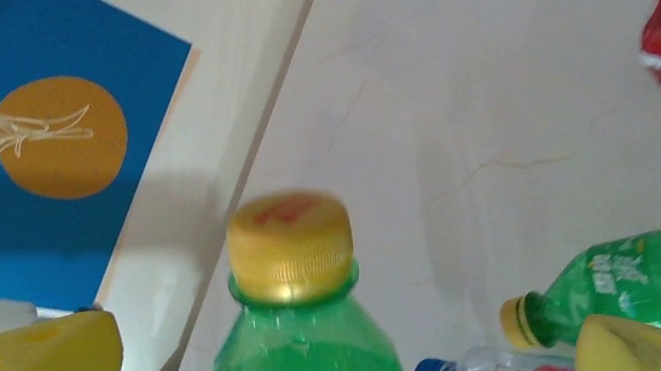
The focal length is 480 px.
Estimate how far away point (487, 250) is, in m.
0.354
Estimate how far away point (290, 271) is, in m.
0.101
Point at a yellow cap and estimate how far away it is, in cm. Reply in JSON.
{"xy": [515, 323], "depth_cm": 27.6}
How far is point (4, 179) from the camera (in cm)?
57.7
